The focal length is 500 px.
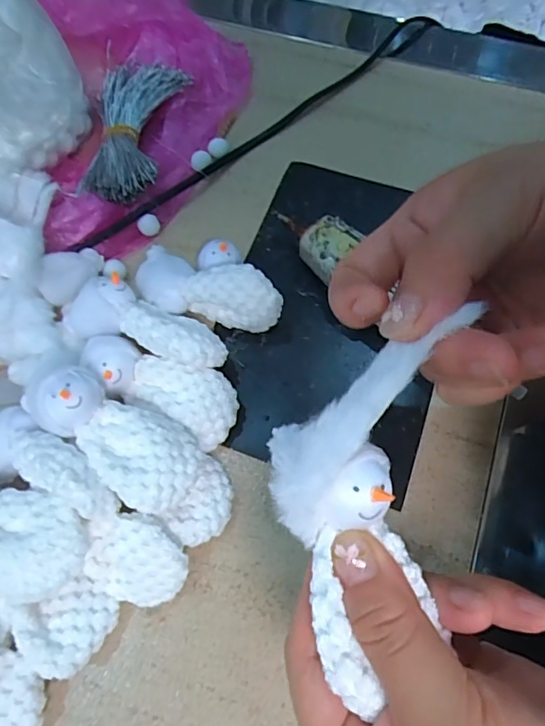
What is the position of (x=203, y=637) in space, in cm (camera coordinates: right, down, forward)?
(-3.2, 12.6, 23.0)

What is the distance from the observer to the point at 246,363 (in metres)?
0.283

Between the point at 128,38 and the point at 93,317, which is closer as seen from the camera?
the point at 93,317

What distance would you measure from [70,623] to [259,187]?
268mm

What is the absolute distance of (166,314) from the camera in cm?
27.8

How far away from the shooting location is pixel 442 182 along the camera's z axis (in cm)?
17.1

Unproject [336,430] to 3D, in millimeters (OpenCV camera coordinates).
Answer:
(19, 20, 146)

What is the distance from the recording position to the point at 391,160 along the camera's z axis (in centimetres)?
34.0

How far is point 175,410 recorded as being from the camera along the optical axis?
0.820 feet

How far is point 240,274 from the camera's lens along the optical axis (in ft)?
0.841

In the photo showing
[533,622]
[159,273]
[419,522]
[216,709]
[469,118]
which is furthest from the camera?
[469,118]

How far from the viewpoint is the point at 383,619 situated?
13.6cm

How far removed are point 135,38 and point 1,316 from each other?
240 mm

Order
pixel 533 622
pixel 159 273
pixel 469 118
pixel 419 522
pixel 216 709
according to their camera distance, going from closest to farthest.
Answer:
pixel 533 622 → pixel 216 709 → pixel 419 522 → pixel 159 273 → pixel 469 118

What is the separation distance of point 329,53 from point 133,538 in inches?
14.41

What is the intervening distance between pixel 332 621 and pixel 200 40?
380 millimetres

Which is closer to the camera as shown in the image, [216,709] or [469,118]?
[216,709]

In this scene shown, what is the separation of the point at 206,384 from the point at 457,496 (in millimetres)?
138

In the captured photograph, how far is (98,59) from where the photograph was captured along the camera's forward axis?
376mm

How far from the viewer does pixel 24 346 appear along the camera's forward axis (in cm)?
26.1

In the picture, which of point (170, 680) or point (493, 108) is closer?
point (170, 680)

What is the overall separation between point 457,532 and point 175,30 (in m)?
0.378

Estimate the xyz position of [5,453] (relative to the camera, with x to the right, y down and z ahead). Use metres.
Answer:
(-0.123, 0.042, 0.231)
